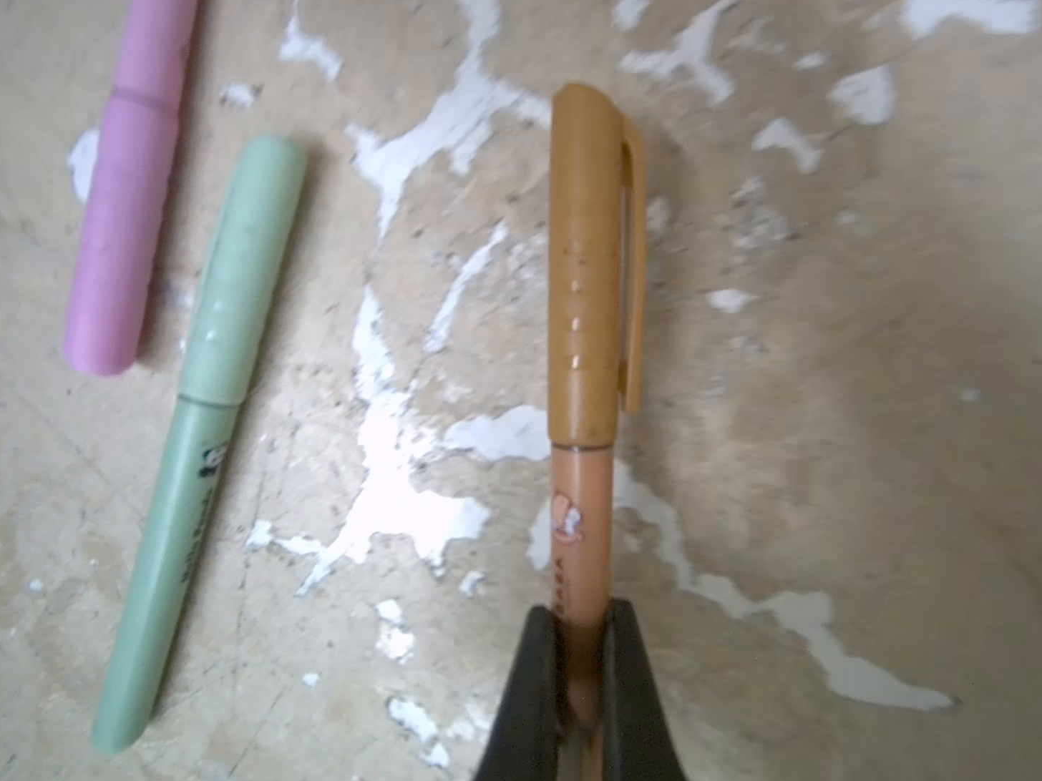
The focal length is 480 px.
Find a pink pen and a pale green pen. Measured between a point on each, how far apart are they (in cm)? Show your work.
Pink pen: pixel (127, 196), depth ≈ 10.7 cm
Pale green pen: pixel (250, 232), depth ≈ 10.7 cm
Gap across the image ≈ 2.9 cm
Depth gap = 10.7 - 10.7 = 0.0 cm
Straight-line distance = sqrt(gap across the image^2 + depth gap^2) = sqrt(2.9^2 + 0.0^2) = 2.9 cm
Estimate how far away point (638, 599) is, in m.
0.119
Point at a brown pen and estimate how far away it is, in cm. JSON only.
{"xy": [608, 169], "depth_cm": 8.0}
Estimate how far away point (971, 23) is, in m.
0.120
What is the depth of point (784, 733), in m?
0.120
